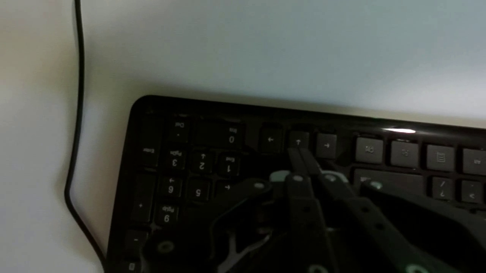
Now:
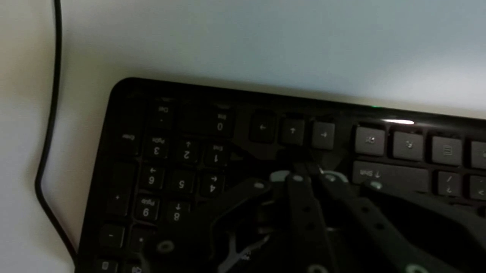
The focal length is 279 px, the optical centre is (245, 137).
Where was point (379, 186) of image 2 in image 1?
on the gripper
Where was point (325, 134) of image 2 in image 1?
[328, 144]
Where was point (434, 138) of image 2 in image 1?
[429, 146]
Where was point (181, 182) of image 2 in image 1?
[198, 190]
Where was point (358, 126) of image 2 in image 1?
[358, 137]
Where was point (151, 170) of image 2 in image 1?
[170, 180]
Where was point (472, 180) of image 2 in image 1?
[464, 185]
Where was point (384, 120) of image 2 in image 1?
[382, 130]
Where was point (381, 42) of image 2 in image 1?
[379, 56]
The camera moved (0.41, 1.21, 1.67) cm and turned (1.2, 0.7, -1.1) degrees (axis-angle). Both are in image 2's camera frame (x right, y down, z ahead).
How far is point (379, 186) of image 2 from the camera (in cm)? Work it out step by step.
Match in image 1: it moves with the camera, so can't triangulate
Depth ≈ 11.8 cm
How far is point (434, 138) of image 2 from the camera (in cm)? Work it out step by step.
Match in image 1: (429, 146)
Lens distortion: small
With the camera's turn undone = (429, 146) rotated by (-1.2, -0.7, 1.1) degrees = (424, 155)
Parallax in y = 155 − 138 = 17 px
Pixels from centre = 155 − 137 = 18 px
Depth = (focal length × move down − pixels from centre × move ahead) / parallax = (279 × 1.21 − 18 × 1.67) / 17 = (337.59 − 30.06) / 17 = 307.53 / 17 = 18.1 cm
